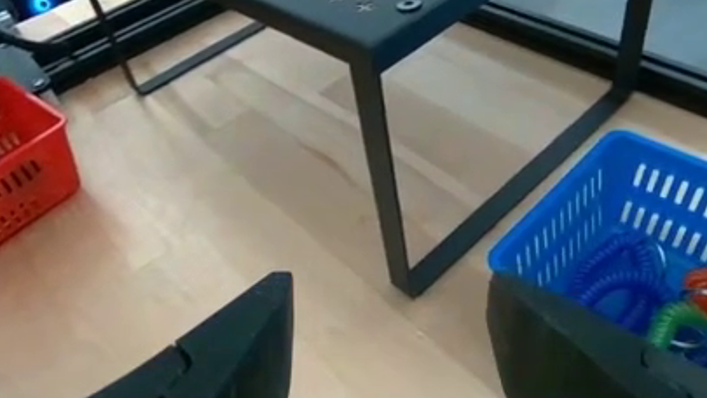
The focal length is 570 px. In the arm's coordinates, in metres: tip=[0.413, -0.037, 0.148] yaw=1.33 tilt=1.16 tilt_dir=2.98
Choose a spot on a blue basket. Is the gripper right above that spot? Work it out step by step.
Blue basket: at (697, 283)
Spot straight below the gripper: below the picture
Error right in the picture: about 0.124 m
Error up in the picture: about 0.088 m
Picture right, in the arm's axes = (cos(yaw), sin(yaw)) = (cos(1.33), sin(1.33)) = (0.238, 0.971)
Picture up, in the arm's axes = (-sin(yaw), cos(yaw)) = (-0.971, 0.238)
Move = error right * picture right + error up * picture up = 0.124 * (0.238, 0.971) + 0.088 * (-0.971, 0.238) = (-0.056, 0.141) m
New position = tip + move = (0.413, -0.037) + (-0.056, 0.141) = (0.357, 0.104) m
Length of the move = sqrt((-0.056)^2 + 0.141^2) = 0.152 m
Lined up (within 0.02 m)? 0.152 >= 0.02, so no
